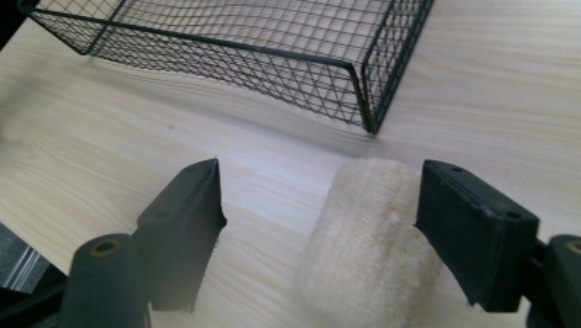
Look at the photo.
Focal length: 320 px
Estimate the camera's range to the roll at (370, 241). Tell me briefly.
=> 16.4 cm or so.
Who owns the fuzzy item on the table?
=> I can't tell from the photo who owns it.
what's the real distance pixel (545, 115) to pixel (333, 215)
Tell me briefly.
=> Roughly 14.3 cm.
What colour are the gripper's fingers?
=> The gripper's fingers are black.
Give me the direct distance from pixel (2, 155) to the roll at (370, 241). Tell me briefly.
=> The distance is about 43.1 cm.
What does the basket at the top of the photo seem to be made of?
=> It seems to be made of metal wire mesh.
